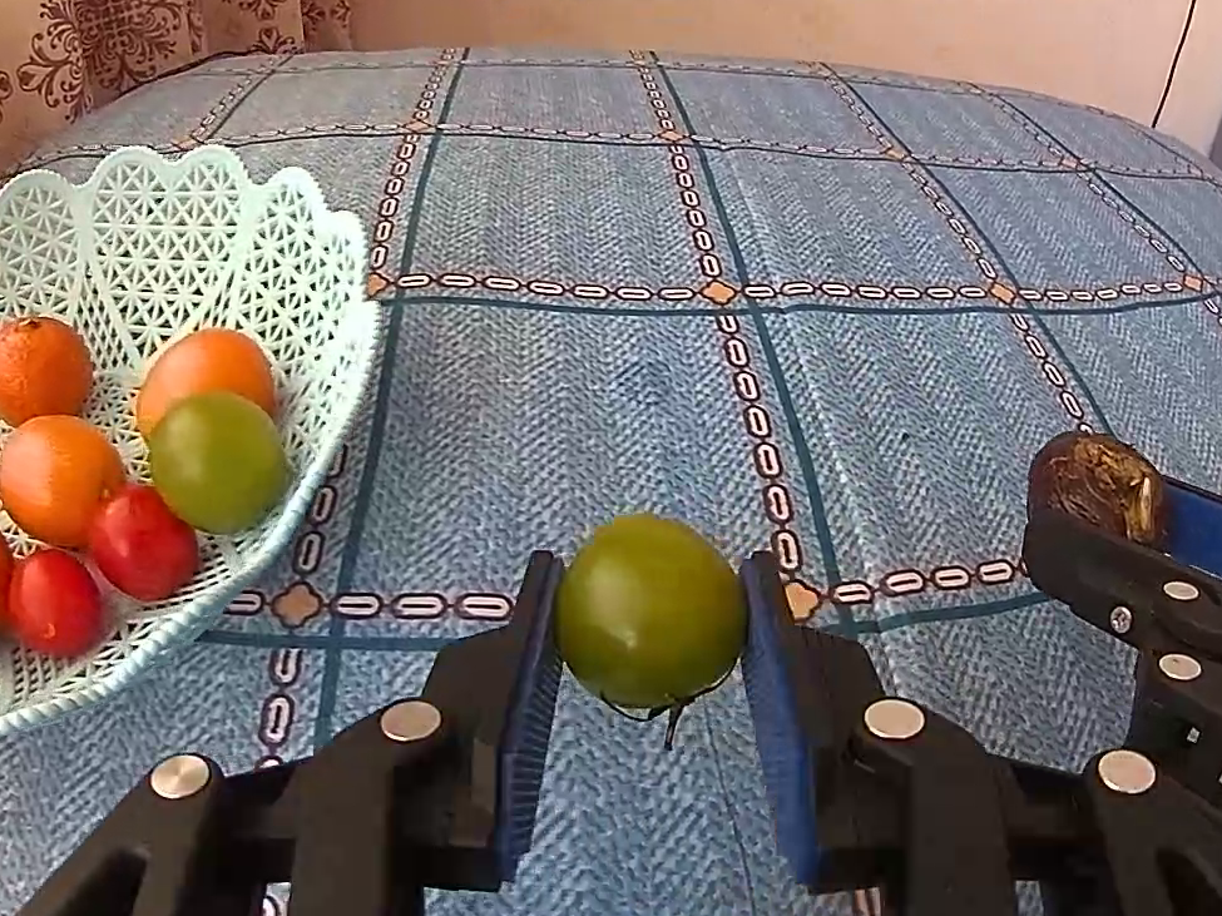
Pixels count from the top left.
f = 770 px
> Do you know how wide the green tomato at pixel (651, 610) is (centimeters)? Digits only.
2.9
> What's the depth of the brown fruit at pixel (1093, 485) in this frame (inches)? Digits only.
6.0
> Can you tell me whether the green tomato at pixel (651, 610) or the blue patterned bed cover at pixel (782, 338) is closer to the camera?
green tomato
